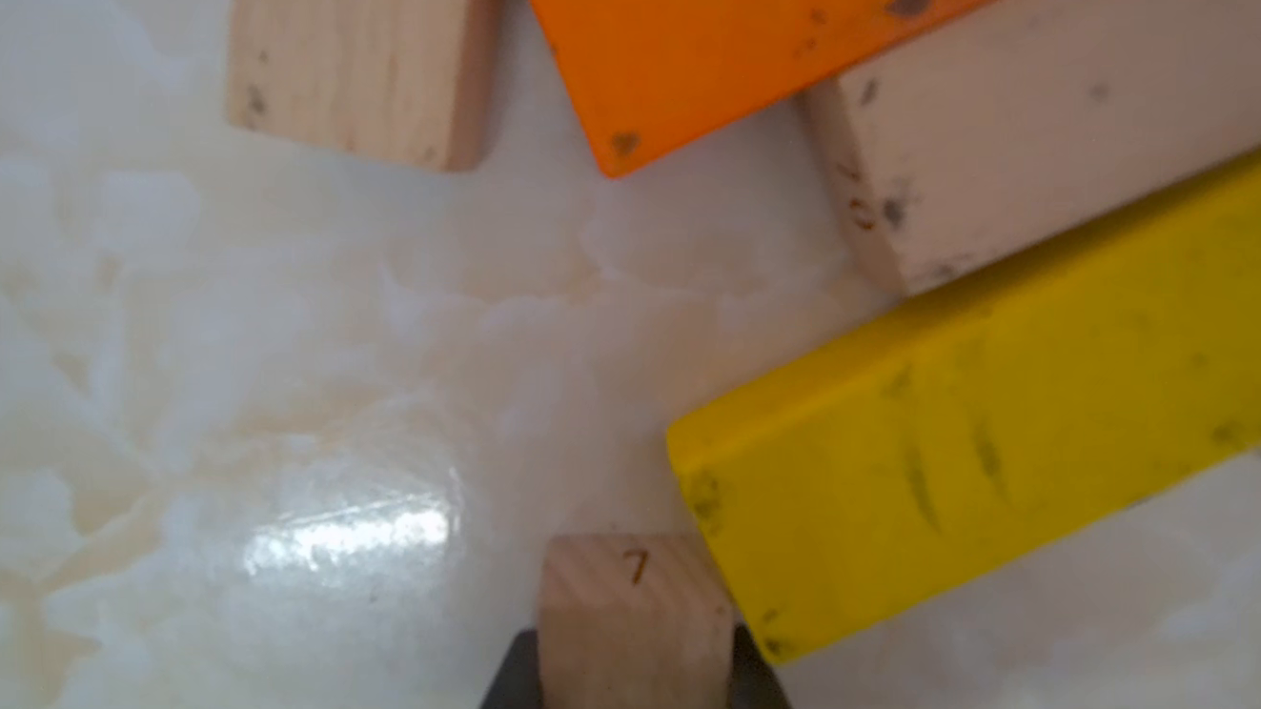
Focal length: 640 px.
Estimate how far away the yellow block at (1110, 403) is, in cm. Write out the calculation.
True size ≈ 3.0 cm
Endpoints: (1038, 246), (1153, 495)
Size in pixels = √((1153 - 1038)² + (495 - 246)²) = 274 px
Distance = focal length × true size / size in pixels = 640 × 3.0 / 274 = 7.0 cm
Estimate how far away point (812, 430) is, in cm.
7.5
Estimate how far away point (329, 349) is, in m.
0.089
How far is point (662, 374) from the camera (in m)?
0.089
